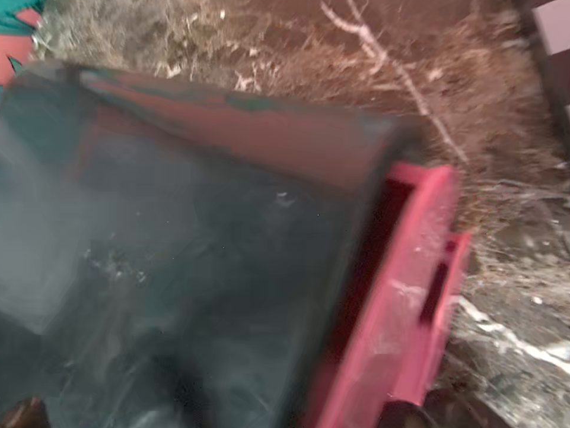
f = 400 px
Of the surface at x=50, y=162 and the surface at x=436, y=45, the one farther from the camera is the surface at x=436, y=45.
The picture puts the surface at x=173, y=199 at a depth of 12.8 cm.
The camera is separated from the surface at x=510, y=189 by 25.0 cm.
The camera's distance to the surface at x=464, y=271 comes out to 25.4 cm.
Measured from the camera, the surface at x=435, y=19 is 28.5 cm away.
